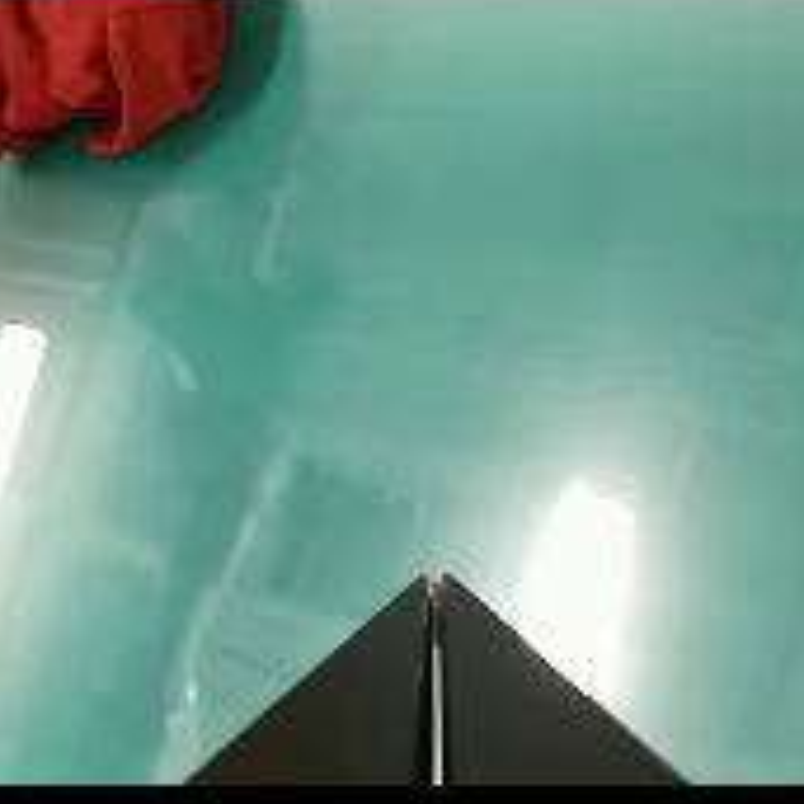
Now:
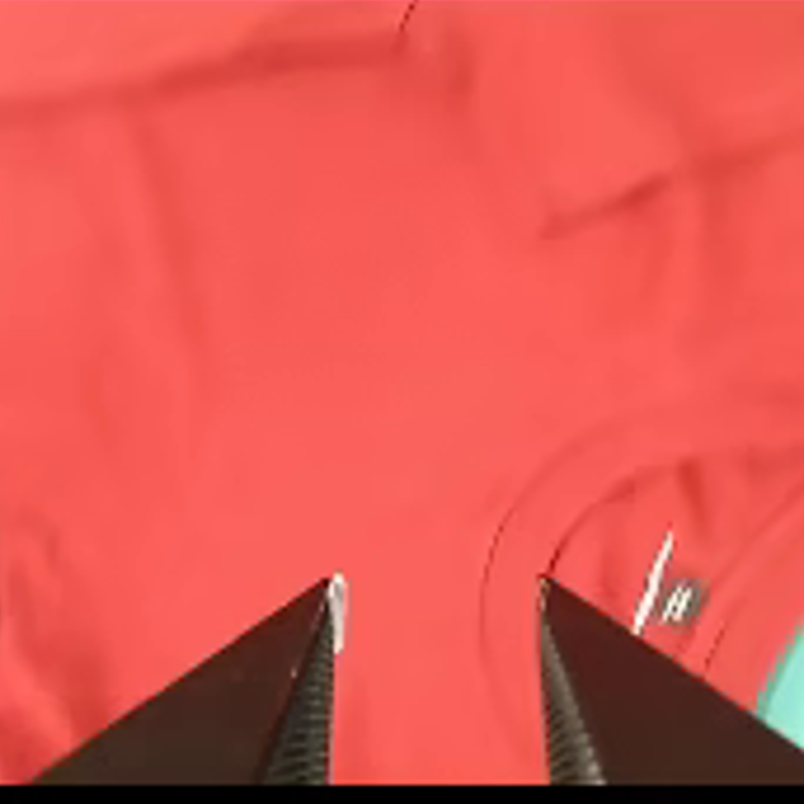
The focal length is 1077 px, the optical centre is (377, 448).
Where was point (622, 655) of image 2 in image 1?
on the gripper
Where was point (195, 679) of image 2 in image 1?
on the gripper
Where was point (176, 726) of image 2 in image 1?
on the gripper
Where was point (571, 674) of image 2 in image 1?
on the gripper
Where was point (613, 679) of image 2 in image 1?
on the gripper
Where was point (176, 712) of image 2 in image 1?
on the gripper
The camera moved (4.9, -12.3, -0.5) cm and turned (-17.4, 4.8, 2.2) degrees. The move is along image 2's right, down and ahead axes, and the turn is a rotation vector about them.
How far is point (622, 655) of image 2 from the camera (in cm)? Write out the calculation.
Same point in image 1: it moves with the camera, so can't triangulate
Depth by eye ~ 13.2 cm
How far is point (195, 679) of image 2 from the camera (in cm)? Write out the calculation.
Same point in image 1: it moves with the camera, so can't triangulate
Depth by eye ~ 12.8 cm
